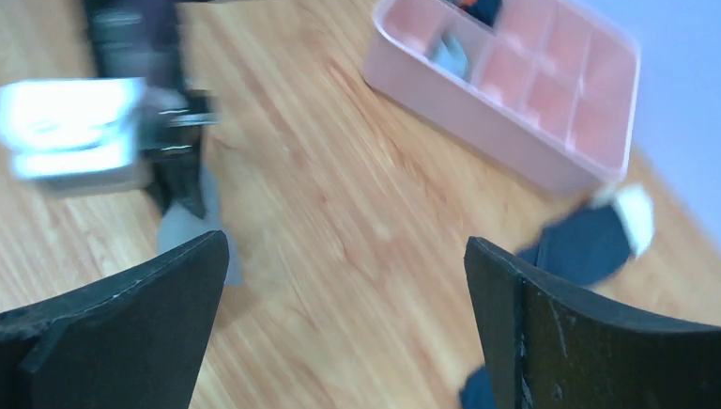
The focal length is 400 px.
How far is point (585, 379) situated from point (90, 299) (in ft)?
0.329

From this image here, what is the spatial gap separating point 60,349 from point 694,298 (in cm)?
64.2

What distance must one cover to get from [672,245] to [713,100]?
18.6 centimetres

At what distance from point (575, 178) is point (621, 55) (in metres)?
0.219

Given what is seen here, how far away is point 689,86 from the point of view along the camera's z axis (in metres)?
0.490

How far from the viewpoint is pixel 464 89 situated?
39.1 cm

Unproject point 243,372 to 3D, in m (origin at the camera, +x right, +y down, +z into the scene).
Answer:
(-0.091, 0.131, 0.317)

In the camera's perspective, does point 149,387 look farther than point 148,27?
No

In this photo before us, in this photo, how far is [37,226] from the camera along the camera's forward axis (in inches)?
12.14

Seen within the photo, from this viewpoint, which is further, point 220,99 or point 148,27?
point 220,99

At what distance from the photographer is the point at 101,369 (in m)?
0.080

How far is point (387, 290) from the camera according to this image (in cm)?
37.8

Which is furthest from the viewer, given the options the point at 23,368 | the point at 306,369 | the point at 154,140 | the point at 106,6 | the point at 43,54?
the point at 43,54

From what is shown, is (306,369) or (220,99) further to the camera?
(220,99)

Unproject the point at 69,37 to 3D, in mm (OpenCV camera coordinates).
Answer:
(-273, -157, 370)

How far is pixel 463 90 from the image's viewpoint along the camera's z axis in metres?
0.393

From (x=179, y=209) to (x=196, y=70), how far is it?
171 millimetres

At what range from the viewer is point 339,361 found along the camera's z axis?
34.2 cm

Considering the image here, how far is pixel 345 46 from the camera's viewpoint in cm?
47.0

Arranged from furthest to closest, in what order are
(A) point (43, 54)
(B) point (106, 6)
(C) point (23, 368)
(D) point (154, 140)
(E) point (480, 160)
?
(E) point (480, 160) > (A) point (43, 54) > (B) point (106, 6) > (D) point (154, 140) > (C) point (23, 368)

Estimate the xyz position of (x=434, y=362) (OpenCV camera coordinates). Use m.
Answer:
(0.067, 0.143, 0.367)

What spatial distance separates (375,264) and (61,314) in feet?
1.038

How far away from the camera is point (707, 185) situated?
525 mm
